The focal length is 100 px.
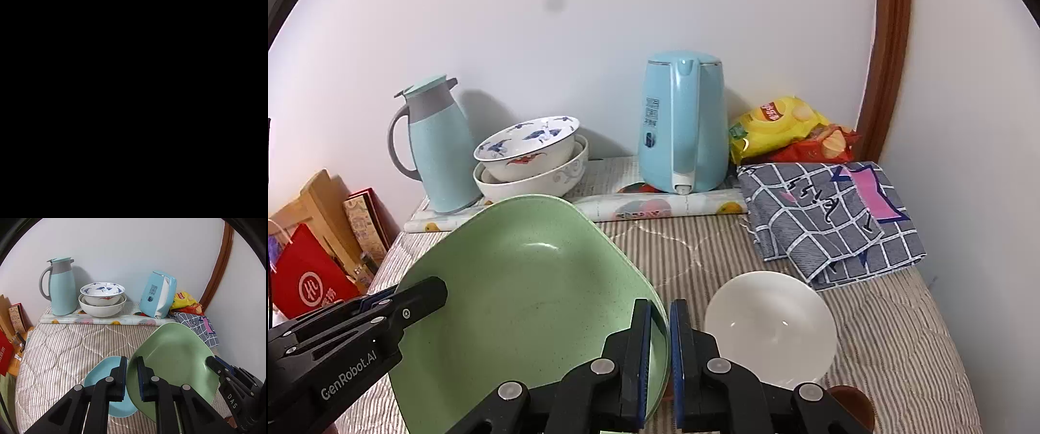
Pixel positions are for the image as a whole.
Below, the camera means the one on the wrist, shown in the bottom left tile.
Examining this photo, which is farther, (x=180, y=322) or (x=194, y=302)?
(x=194, y=302)

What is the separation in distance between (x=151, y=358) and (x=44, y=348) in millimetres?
347

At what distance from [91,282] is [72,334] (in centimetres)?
27.0

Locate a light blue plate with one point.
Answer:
[102, 376]

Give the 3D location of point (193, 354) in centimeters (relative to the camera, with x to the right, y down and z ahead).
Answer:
(10.9, 3.6, 15.5)

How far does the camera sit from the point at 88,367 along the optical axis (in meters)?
0.258

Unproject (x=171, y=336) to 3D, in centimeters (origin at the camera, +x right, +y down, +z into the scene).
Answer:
(6.5, 0.5, 15.9)

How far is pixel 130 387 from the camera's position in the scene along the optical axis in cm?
10.4

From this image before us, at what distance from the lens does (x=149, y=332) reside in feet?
1.328

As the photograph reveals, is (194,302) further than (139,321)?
Yes

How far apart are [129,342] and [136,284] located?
12.47 inches

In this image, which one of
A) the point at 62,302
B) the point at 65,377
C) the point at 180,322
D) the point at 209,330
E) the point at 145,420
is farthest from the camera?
the point at 209,330

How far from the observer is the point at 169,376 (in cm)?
13.8

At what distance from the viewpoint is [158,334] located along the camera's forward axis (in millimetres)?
147

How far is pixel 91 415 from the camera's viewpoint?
0.134 ft

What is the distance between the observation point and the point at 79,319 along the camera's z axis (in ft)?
1.142

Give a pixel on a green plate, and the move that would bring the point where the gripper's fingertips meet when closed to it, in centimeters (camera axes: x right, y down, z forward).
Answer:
(172, 359), offset (6.6, 0.6, 2.0)

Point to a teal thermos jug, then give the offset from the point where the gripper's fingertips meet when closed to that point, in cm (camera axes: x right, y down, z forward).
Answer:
[61,287], offset (-26.1, -20.7, 15.8)

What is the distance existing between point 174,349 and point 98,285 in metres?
0.432

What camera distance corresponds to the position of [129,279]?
0.459m
